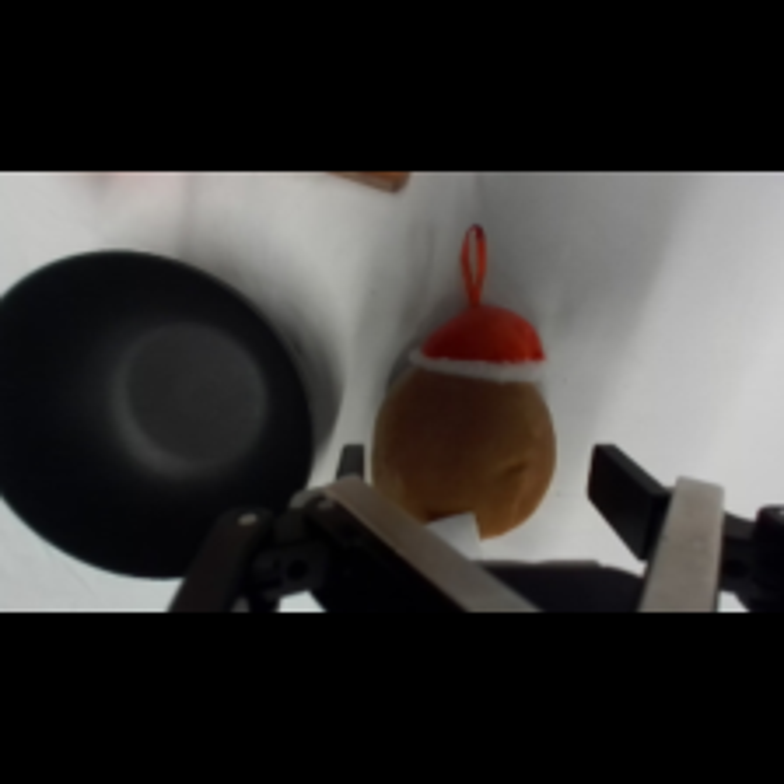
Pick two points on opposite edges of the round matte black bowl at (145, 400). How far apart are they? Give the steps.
True span: about 16.8 cm
Opposite edges: (155, 260), (155, 575)
Span in pixels = 575 - 260 = 315 px
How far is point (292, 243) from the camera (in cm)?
24.6
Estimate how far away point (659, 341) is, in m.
0.260
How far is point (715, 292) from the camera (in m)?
0.252
